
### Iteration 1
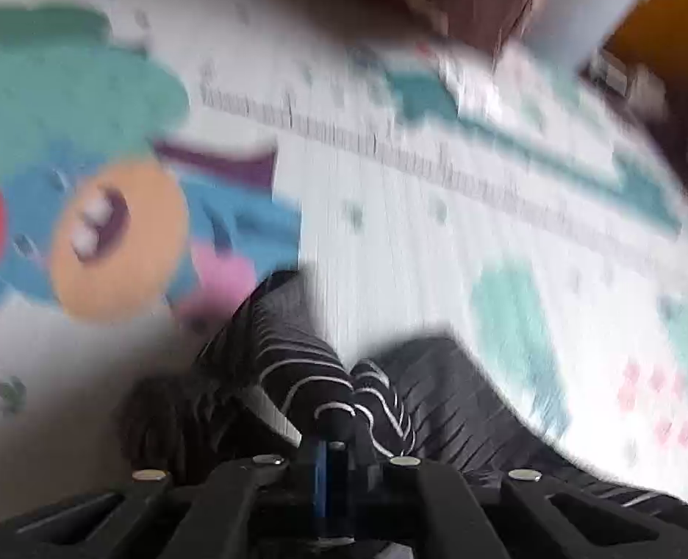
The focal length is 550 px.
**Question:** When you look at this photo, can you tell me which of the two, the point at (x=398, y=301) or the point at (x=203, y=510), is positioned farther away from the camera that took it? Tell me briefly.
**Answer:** The point at (x=398, y=301) is the more distant one.

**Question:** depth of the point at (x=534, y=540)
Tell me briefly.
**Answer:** The point at (x=534, y=540) sits about 2.9 inches away.

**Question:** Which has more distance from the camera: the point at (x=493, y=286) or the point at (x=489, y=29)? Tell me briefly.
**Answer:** The point at (x=489, y=29) is the farther one.


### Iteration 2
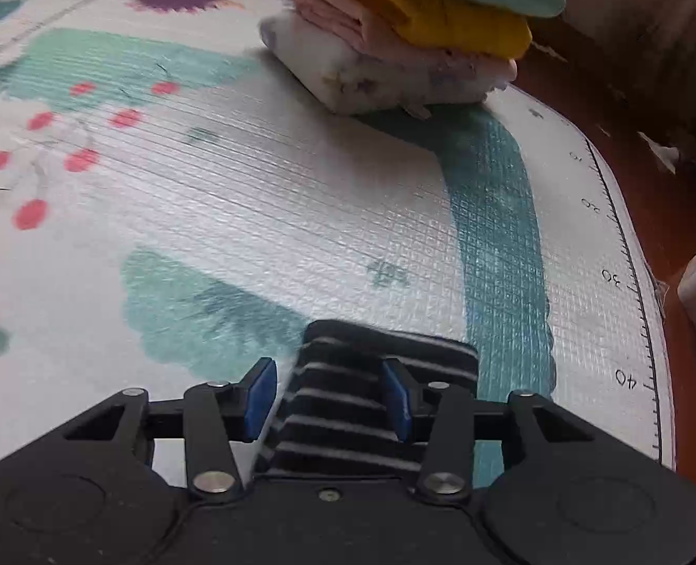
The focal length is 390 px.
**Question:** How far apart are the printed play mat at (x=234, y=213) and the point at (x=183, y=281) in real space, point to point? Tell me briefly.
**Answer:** approx 1.9 inches

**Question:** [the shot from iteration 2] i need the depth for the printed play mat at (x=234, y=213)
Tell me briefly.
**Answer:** The depth is 7.6 inches.

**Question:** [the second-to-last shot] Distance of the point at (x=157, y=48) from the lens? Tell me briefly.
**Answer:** About 22.7 inches.


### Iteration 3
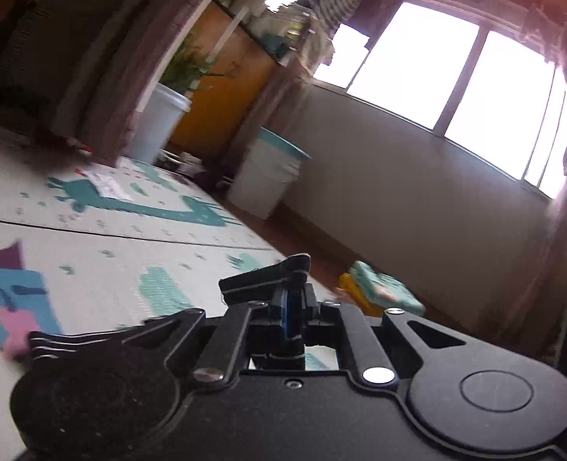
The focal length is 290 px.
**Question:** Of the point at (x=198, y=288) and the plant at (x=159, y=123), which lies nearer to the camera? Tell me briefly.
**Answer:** It looks like the point at (x=198, y=288) is nearer.

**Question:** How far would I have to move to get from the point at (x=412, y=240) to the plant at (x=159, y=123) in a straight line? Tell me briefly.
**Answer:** roughly 56.5 inches


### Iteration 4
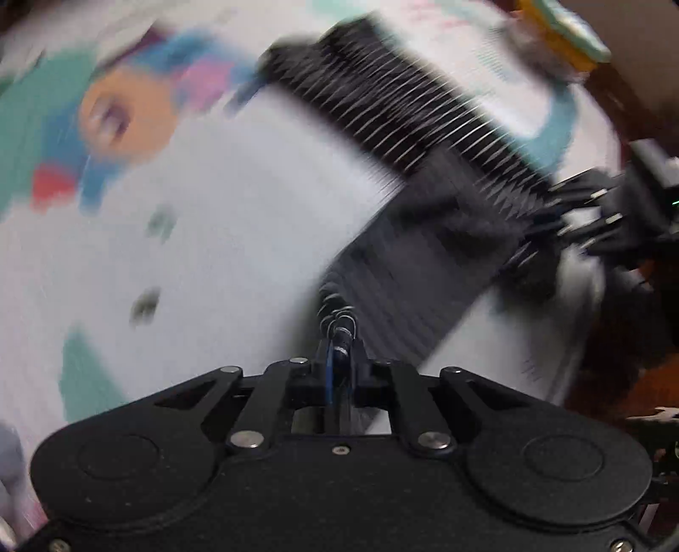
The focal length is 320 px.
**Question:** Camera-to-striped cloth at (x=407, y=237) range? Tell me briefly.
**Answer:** Somewhere near 10.4 inches.

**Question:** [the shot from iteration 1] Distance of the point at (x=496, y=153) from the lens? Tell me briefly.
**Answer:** About 29.4 inches.

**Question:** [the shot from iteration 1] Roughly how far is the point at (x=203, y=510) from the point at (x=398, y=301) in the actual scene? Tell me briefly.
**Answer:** That's roughly 15.8 inches.


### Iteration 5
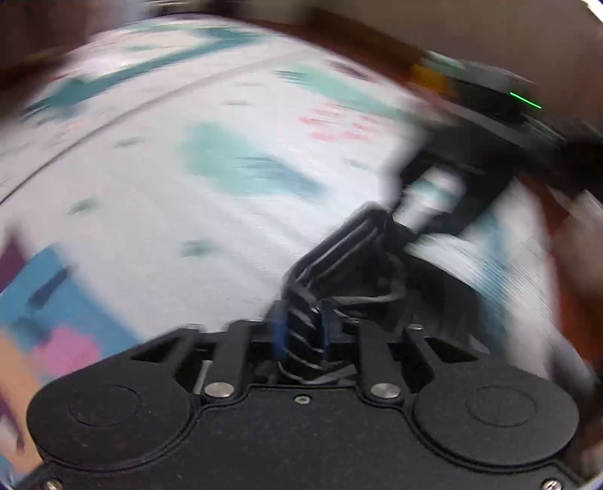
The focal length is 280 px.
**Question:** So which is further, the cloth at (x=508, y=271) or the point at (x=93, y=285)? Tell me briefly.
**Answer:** The more distant is the cloth at (x=508, y=271).

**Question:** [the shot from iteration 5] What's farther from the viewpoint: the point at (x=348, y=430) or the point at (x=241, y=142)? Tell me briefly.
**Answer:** The point at (x=241, y=142) is farther.

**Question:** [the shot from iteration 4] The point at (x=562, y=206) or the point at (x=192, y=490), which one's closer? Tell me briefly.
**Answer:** the point at (x=192, y=490)


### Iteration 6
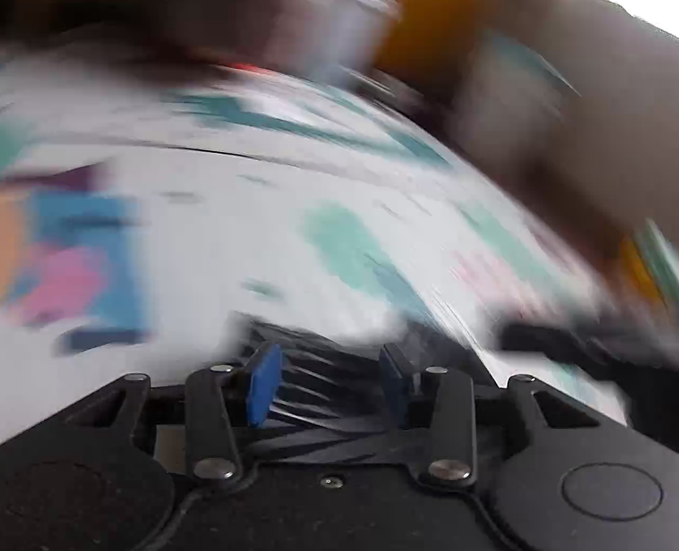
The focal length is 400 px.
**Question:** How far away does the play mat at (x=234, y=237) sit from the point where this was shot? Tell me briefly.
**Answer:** Close to 14.3 inches.

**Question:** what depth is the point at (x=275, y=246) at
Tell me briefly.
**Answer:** Close to 14.9 inches.

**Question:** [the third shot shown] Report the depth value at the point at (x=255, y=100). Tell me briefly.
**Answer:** It's about 75.9 inches away.

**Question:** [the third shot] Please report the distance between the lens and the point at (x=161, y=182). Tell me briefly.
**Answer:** The depth is 43.1 inches.

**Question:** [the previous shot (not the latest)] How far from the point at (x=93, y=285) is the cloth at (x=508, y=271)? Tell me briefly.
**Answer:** ~21.5 inches

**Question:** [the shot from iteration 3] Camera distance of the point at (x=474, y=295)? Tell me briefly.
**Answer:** Around 49.4 inches.

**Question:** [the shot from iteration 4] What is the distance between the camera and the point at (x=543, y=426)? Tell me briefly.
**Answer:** Roughly 2.3 inches from the viewpoint.

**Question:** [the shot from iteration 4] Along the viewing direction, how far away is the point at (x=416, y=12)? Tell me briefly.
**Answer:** About 17.6 inches.

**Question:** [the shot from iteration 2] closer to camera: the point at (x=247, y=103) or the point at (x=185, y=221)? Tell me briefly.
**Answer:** the point at (x=185, y=221)

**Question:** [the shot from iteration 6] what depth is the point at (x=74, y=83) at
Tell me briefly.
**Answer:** Roughly 19.6 inches from the viewpoint.

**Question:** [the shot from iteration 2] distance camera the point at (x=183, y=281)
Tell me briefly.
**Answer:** The camera is 6.4 inches from the point at (x=183, y=281).

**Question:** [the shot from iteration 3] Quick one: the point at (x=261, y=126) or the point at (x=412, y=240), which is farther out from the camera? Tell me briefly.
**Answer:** I'd go with the point at (x=261, y=126).

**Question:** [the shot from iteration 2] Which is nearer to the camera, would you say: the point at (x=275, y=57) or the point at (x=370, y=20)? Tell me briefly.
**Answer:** It's the point at (x=370, y=20).

